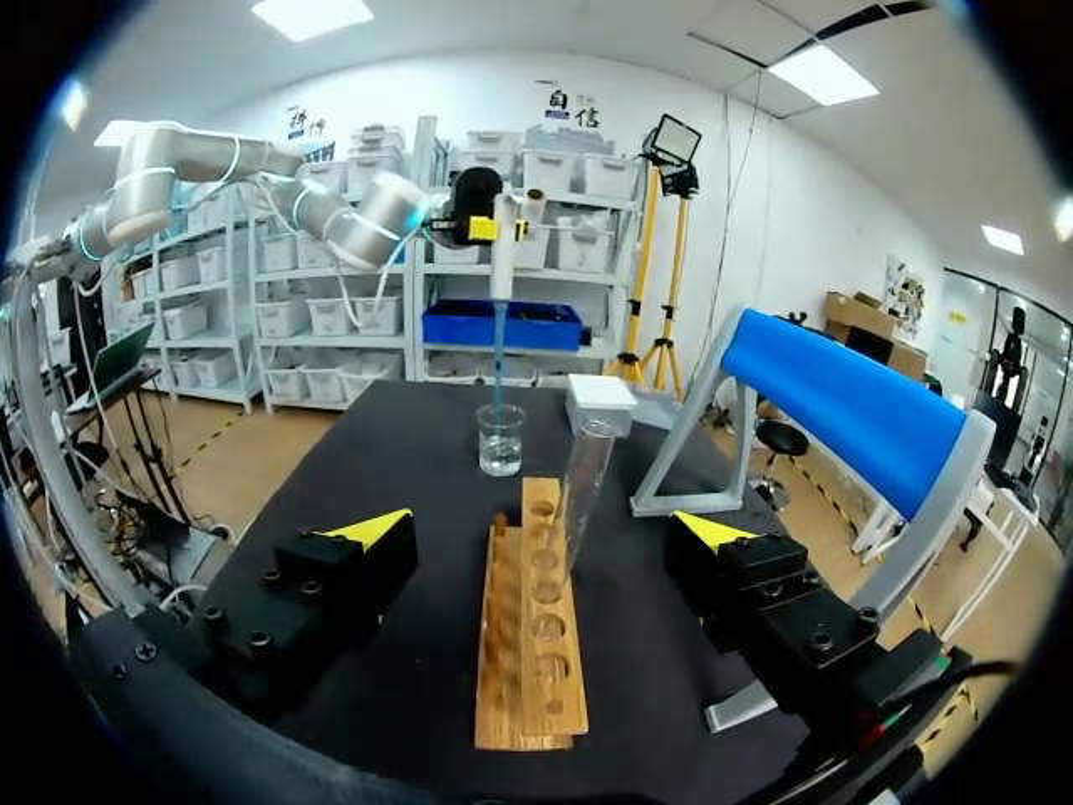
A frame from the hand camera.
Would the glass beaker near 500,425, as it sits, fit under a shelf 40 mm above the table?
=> no
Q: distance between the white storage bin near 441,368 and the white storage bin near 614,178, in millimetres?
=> 1519 mm
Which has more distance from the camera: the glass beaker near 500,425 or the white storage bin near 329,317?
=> the white storage bin
